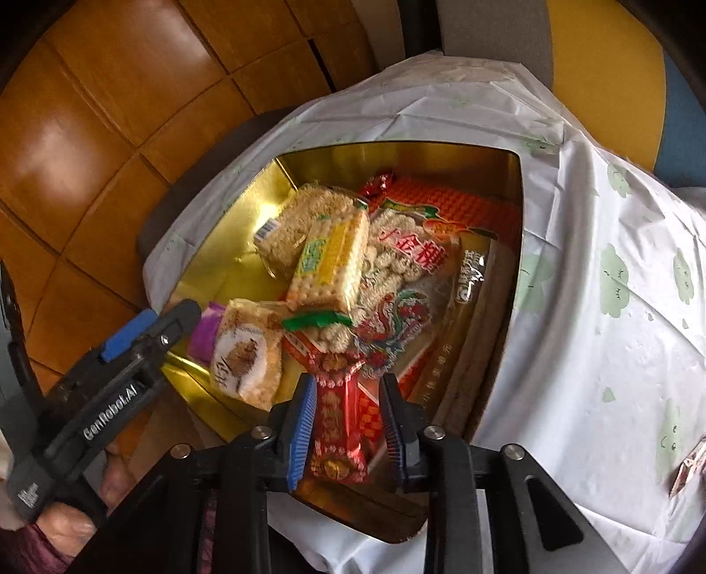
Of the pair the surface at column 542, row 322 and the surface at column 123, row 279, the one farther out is the surface at column 123, row 279.
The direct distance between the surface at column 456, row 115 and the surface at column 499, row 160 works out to 19.2 cm.
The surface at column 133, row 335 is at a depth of 15.2 cm.
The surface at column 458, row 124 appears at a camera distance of 27.2 cm.
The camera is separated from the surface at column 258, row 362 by 17.8 cm.
